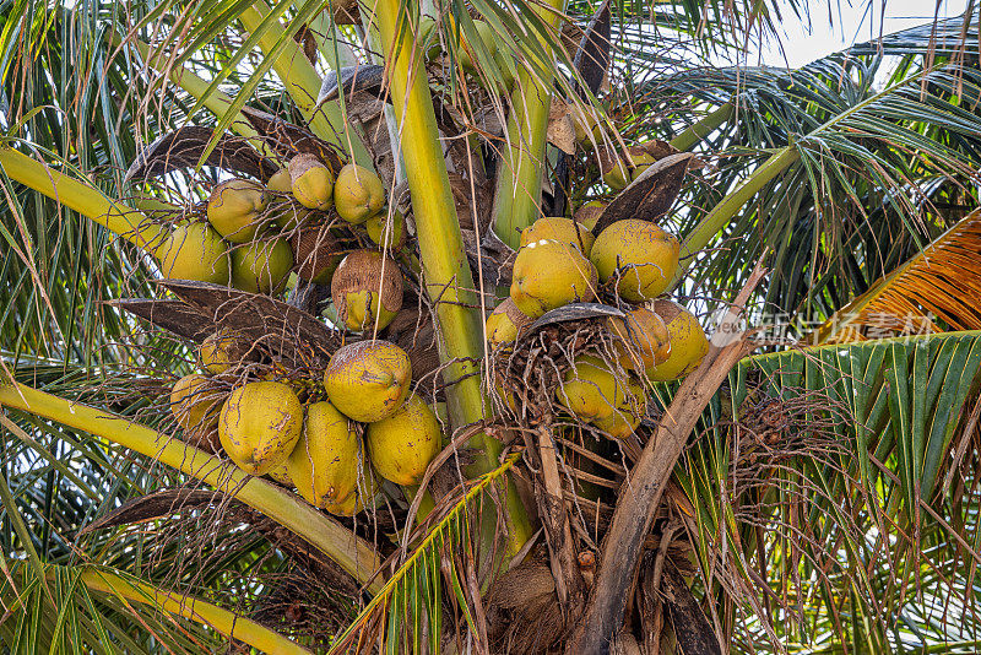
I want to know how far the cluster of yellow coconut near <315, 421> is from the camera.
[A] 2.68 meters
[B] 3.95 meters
[A]
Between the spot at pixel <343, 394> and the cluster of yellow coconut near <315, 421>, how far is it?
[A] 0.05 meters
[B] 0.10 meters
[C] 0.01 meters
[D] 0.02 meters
[B]
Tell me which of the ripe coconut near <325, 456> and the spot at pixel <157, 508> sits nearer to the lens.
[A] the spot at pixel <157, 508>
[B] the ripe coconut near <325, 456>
[B]
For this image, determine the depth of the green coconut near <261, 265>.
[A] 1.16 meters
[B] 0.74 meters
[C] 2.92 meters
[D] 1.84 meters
[C]
